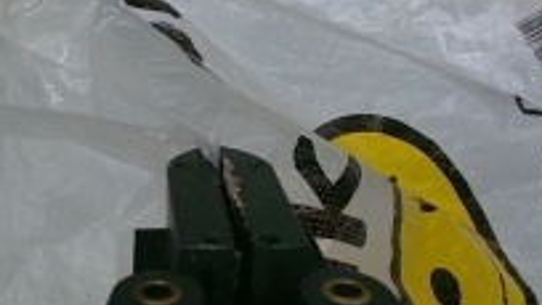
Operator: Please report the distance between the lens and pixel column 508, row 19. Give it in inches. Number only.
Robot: 11.6
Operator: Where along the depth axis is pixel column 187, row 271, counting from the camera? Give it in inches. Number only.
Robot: 3.0
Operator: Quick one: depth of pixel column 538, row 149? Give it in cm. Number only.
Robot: 25.9
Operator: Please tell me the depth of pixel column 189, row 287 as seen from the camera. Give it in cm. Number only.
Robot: 6.8
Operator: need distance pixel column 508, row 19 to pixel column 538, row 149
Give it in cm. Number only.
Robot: 7.0
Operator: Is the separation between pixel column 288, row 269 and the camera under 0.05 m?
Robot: No
